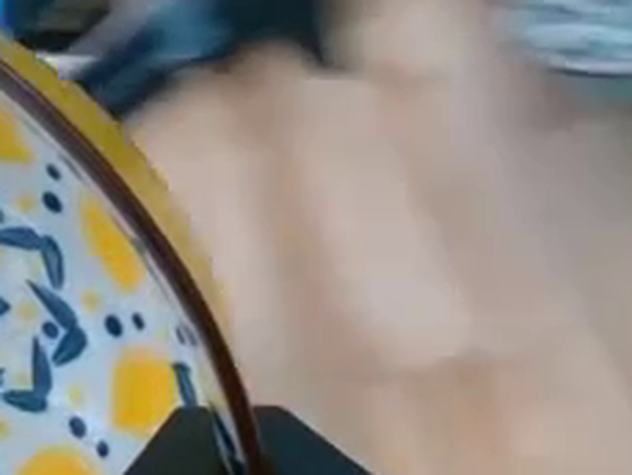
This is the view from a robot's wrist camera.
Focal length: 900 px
What's the straight distance from pixel (260,241) over to pixel (120,98) in centimetres? Round it. Digits only.
20
Find the depth of pixel (517,470). Give it in centimetres. Round it. Digits only.
33
Which sits in front relative to the camera, pixel (611,241) or pixel (260,241)?
pixel (611,241)
camera to pixel (498,434) distance pls
Give it in centimetres. Round it. Digits only.
34
Given pixel (120,98) and pixel (407,75), return the one closer to the camera.
pixel (407,75)
what is distance between pixel (611,241) and pixel (517,470)
Give it in centimetres. Round it. Digits only.
10
